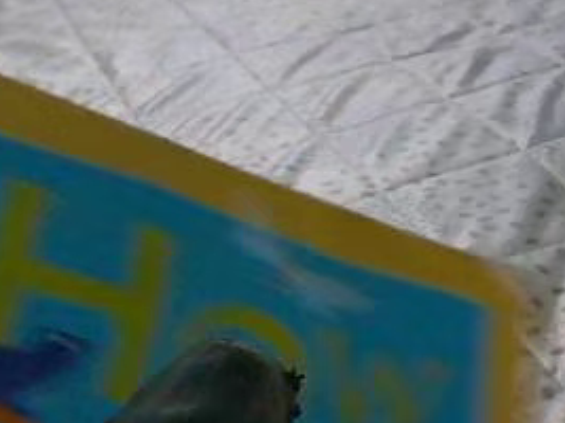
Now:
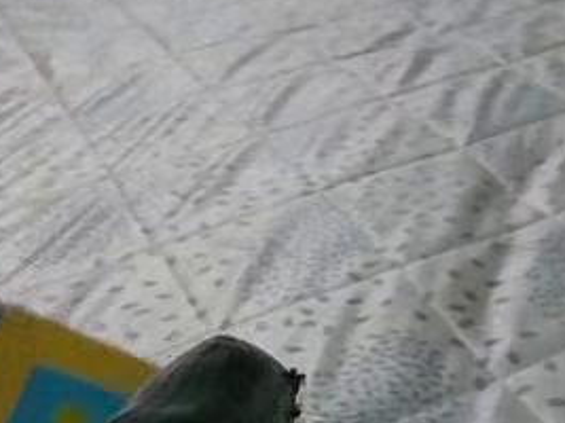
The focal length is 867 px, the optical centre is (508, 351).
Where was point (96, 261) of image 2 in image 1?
hidden
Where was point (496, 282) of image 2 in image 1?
[562, 289]
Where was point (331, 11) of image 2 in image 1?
[389, 11]
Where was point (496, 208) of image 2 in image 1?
[561, 213]
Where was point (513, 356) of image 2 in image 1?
out of view
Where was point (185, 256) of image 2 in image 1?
hidden
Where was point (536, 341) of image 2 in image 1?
out of view
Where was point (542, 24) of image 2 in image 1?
out of view
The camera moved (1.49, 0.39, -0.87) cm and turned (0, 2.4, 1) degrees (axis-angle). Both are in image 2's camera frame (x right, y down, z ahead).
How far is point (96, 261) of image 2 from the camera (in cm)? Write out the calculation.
In image 1: hidden, so can't triangulate
Depth by eye ≈ 49.2 cm
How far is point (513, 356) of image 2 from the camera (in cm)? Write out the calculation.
In image 1: out of view, so can't triangulate
Depth by eye ≈ 41.2 cm
